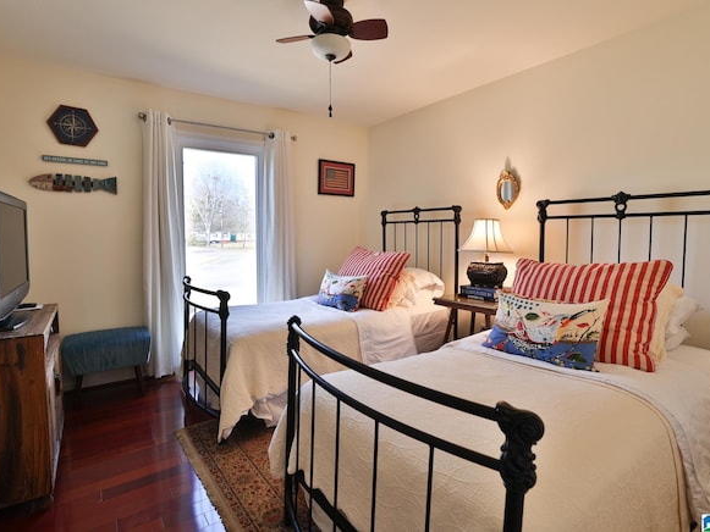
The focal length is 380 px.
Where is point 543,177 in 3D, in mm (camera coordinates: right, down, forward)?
(1344, -633, 2744)

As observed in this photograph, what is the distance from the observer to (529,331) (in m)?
1.75

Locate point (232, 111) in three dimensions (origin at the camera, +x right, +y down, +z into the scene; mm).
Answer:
(-1110, -1404, 3501)

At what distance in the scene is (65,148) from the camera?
285 centimetres

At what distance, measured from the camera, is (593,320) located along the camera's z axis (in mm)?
1631

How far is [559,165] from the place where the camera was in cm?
265

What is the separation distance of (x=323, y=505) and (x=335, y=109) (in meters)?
3.34

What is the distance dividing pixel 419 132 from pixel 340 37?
1867 millimetres

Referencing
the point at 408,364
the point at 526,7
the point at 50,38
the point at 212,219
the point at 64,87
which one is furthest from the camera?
the point at 212,219

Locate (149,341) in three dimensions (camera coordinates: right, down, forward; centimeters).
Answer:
(-156, 57, 292)

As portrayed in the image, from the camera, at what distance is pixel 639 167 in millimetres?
2262

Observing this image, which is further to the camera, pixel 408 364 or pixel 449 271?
pixel 449 271

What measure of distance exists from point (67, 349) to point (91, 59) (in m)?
2.01

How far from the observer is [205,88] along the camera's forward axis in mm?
3182

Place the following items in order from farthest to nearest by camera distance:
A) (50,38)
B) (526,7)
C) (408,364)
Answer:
1. (50,38)
2. (526,7)
3. (408,364)

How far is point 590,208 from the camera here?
2.50 meters

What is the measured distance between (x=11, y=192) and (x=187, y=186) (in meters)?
1.18

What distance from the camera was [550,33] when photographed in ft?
7.47

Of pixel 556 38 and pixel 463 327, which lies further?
pixel 463 327

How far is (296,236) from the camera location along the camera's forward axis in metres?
3.91

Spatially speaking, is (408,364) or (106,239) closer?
(408,364)

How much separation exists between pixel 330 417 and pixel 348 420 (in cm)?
10

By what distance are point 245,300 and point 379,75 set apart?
91.5 inches
